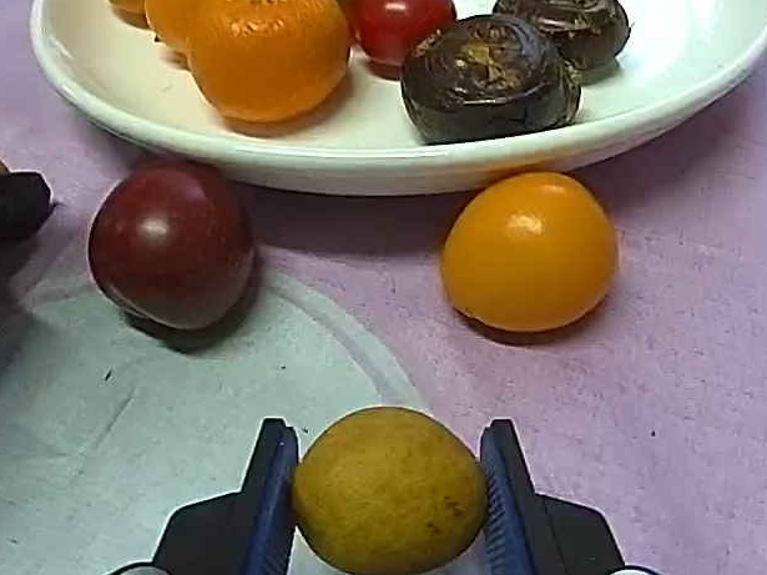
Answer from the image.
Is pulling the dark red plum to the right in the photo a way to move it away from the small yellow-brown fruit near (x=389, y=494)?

no

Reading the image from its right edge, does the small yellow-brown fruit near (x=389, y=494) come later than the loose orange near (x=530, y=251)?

yes

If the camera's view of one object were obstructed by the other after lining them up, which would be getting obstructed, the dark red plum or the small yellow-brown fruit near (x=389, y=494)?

the dark red plum

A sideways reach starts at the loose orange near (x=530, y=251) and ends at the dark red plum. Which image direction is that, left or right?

left

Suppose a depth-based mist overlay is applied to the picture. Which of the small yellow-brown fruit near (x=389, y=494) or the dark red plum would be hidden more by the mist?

the dark red plum

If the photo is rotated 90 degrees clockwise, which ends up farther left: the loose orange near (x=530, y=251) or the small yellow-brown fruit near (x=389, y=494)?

the small yellow-brown fruit

